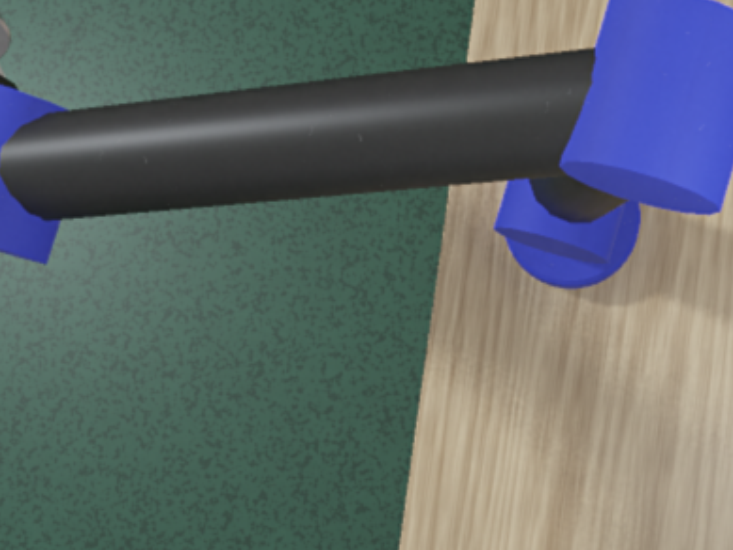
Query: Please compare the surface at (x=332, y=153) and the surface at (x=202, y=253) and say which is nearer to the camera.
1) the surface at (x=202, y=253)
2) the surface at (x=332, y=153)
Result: 2)
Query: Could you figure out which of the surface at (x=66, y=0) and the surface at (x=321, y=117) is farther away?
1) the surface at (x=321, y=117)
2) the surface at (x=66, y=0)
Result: 2)
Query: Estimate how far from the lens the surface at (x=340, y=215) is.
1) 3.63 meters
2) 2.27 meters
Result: 2)
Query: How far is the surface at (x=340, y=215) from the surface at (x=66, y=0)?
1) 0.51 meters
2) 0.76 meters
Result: 1)
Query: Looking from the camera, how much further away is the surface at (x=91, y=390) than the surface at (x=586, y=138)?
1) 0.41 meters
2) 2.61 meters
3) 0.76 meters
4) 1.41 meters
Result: 4)
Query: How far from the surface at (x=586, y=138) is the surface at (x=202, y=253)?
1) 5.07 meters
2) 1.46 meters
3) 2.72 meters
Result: 2)
